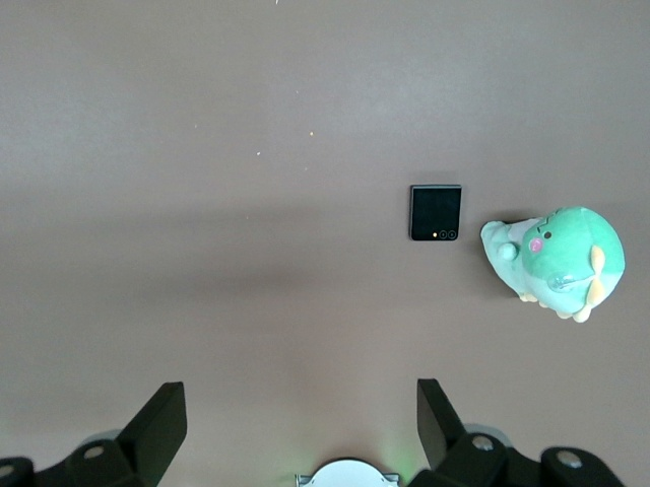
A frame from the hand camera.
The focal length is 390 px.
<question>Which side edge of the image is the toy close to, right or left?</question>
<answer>Right</answer>
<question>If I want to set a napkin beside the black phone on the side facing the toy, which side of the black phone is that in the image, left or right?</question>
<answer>Right</answer>
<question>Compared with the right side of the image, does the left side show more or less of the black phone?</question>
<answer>Less</answer>
